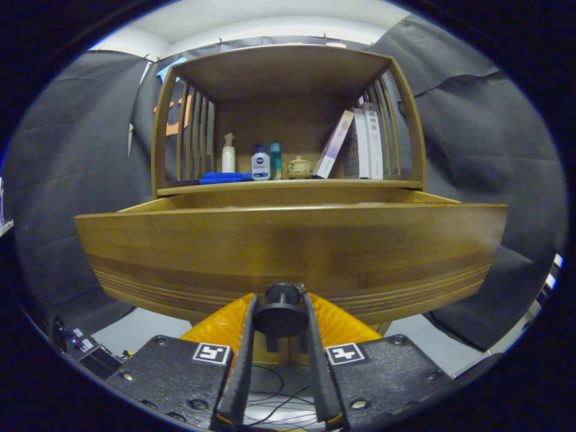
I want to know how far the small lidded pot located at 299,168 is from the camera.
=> 582 millimetres
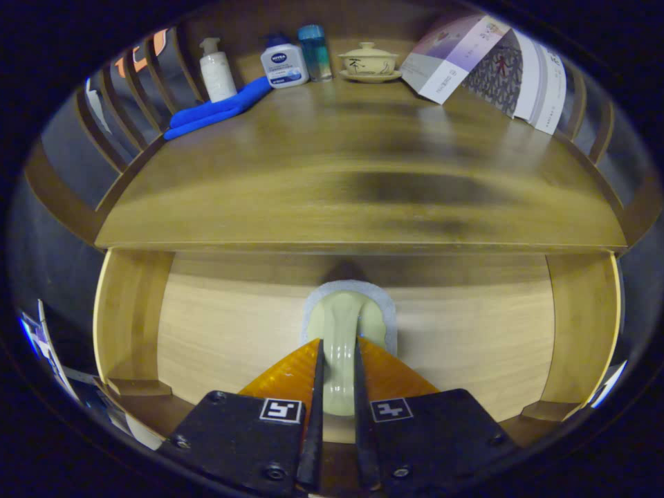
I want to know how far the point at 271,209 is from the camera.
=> 117 millimetres
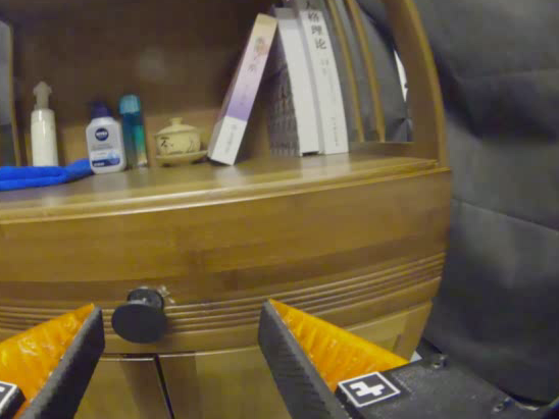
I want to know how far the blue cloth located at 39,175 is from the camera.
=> 359 millimetres
